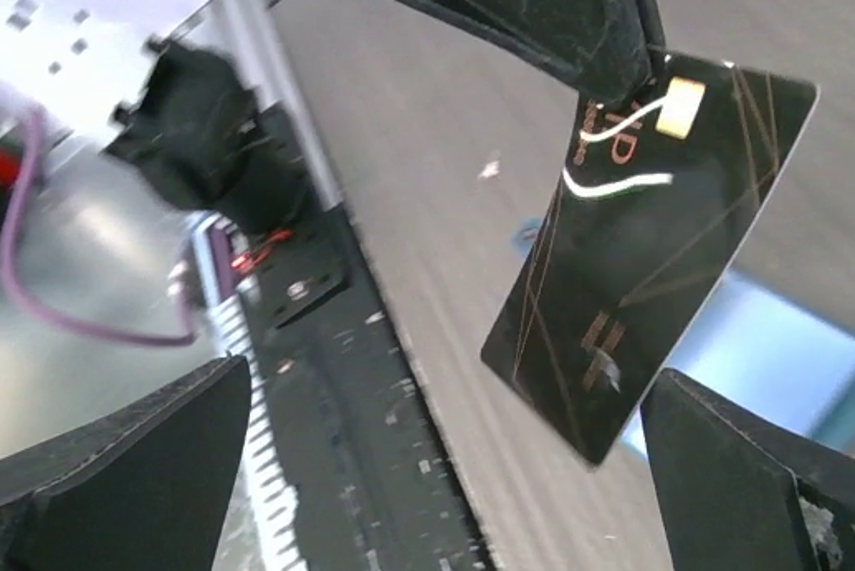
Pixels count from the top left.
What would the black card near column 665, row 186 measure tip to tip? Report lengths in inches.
3.3 in
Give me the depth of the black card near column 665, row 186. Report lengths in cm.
15.0 cm
